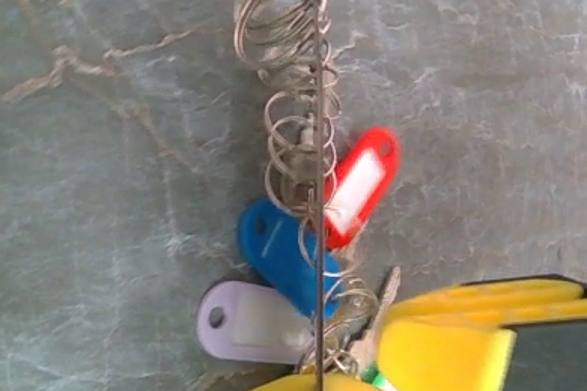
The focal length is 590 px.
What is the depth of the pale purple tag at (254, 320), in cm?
17.9
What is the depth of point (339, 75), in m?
0.20
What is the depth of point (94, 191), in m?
0.14
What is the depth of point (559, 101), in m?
0.34
